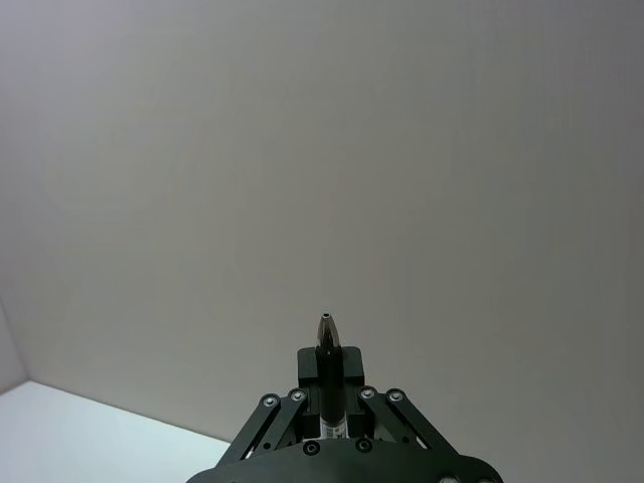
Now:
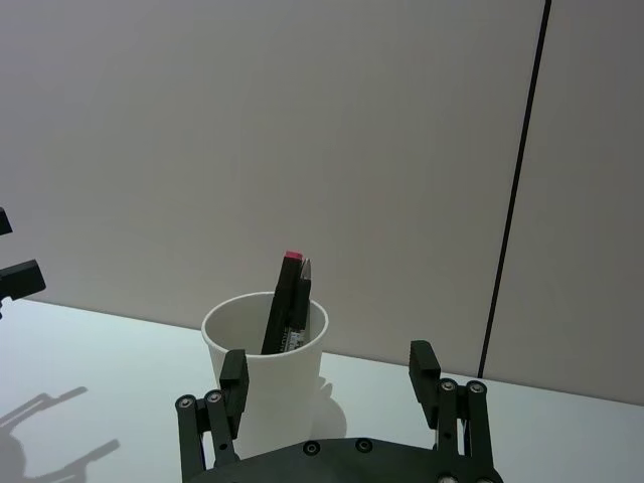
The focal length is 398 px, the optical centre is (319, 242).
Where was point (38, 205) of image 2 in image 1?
[155, 336]
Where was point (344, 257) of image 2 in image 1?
[452, 400]
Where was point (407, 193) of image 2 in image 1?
[520, 329]
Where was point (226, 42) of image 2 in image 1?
[293, 180]
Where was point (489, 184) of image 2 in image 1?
[643, 318]
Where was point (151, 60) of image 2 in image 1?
[229, 205]
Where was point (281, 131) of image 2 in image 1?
[359, 263]
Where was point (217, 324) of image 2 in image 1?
out of view
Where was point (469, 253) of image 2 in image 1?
[628, 407]
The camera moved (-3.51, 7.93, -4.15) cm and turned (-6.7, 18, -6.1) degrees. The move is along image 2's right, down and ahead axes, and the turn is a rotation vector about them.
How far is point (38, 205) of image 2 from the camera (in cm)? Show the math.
Match in image 1: (155, 336)
Lens distortion: small
With the camera's turn undone = (155, 336) rotated by (6.7, -18, 6.1) degrees = (-23, 274)
Disparity in y = 274 - 205 = 69 px
Pixels from centre = 274 - 242 = 32 px
Depth = (focal length × move down - pixels from centre × move ahead) / disparity = (398 × 7.93 - 32 × (-4.15)) / 69 = (3156.14 - (-132.8)) / 69 = 3288.94 / 69 = 47.7 cm
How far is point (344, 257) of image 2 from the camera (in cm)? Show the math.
Match in image 1: (452, 400)
Lens distortion: small
With the camera's turn undone = (452, 400) rotated by (6.7, -18, 6.1) degrees = (306, 348)
Disparity in y = 348 - 257 = 91 px
Pixels from centre = 348 - 242 = 106 px
Depth = (focal length × move down - pixels from centre × move ahead) / disparity = (398 × 7.93 - 106 × (-4.15)) / 91 = (3156.14 - (-439.9)) / 91 = 3596.04 / 91 = 39.5 cm
